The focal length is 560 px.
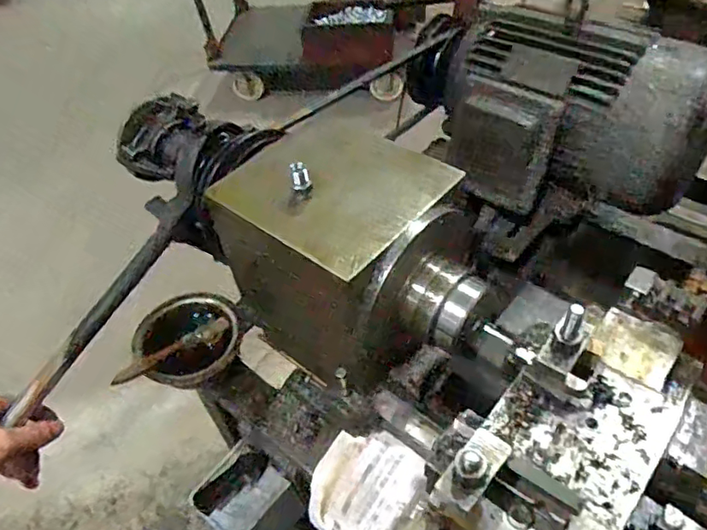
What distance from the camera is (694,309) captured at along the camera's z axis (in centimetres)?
50.5

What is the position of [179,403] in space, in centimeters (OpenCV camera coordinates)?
(-45.6, 36.5, 146.7)

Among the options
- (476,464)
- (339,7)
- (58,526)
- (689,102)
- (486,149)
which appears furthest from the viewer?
(339,7)

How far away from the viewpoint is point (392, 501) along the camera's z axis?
0.58 m

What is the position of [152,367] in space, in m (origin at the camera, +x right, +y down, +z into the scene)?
(-0.238, 0.121, 0.663)

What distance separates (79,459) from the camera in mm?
1345

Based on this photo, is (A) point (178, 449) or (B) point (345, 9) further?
(B) point (345, 9)

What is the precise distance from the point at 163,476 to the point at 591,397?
129.1cm

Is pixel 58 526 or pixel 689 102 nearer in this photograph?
pixel 689 102

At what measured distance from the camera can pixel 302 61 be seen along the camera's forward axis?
2539 mm

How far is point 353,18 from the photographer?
2.41 m

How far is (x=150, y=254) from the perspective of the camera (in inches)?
22.61

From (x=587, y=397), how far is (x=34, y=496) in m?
1.33

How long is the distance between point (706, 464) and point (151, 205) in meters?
0.59

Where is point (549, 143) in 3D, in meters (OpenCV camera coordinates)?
(0.213, -0.133, 0.607)

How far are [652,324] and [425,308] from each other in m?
0.23

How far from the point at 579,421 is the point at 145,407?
124.4 cm

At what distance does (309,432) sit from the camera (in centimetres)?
65.8

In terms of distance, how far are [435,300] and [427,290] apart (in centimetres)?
1.1

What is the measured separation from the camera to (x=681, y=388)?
486 millimetres

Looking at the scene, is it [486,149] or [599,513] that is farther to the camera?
[486,149]

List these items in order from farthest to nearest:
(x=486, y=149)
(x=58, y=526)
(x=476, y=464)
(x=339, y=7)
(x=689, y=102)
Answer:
(x=339, y=7) → (x=58, y=526) → (x=486, y=149) → (x=689, y=102) → (x=476, y=464)

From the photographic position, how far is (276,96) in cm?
260.2
